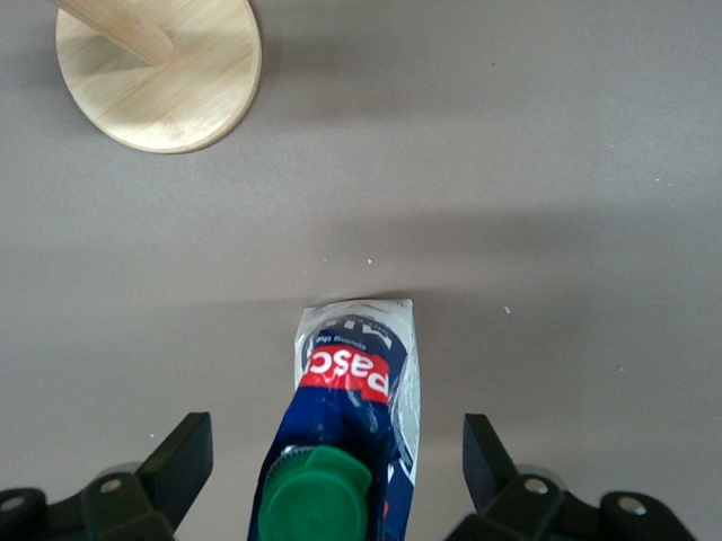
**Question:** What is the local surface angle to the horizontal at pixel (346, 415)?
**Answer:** Approx. 43 degrees.

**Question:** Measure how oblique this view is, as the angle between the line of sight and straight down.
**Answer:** Approx. 9 degrees.

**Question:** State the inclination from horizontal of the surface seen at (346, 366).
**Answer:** Approx. 62 degrees.

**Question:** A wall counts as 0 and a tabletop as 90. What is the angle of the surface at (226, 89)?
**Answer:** Approx. 89 degrees.

